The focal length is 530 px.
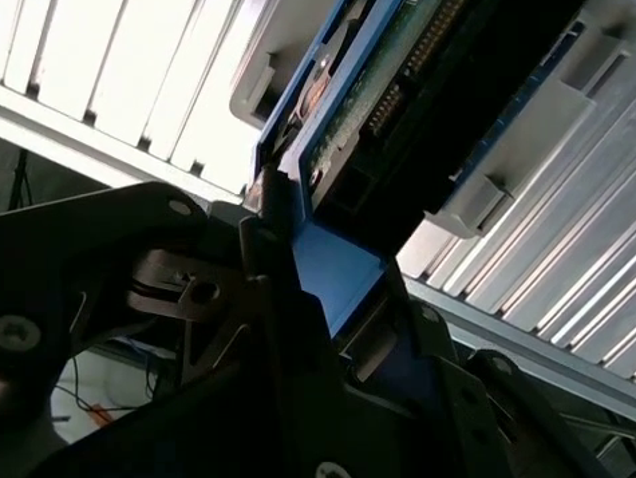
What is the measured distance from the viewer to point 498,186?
0.377 meters

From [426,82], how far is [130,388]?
1420 mm

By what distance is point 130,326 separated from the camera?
10.2cm

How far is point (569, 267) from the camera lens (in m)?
0.439

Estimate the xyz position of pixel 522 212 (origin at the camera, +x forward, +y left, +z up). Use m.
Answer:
(0.411, -0.154, 0.020)

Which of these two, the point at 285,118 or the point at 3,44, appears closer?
the point at 285,118

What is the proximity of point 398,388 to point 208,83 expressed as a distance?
292 mm

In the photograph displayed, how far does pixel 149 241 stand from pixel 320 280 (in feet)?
0.156

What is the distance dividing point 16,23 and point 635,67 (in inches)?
15.69

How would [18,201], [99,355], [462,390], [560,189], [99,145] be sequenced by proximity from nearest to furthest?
[462,390]
[99,145]
[560,189]
[18,201]
[99,355]

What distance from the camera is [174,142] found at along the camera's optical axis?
0.369 m

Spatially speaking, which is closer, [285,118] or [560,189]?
[285,118]

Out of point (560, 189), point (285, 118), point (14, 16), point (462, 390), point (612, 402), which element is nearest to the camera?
point (462, 390)

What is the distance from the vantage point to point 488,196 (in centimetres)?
37.8

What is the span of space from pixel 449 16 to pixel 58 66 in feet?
1.009

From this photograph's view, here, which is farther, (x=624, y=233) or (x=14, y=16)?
(x=624, y=233)

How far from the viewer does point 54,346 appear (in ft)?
0.220

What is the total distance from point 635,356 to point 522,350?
0.339ft

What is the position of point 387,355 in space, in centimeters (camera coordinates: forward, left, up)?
(11.9, -1.5, -2.6)

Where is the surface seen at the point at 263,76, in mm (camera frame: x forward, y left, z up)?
(327, 34, 99)

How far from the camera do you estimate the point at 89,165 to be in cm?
37.0

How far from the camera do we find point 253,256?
0.104 metres

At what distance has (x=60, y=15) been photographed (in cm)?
32.4
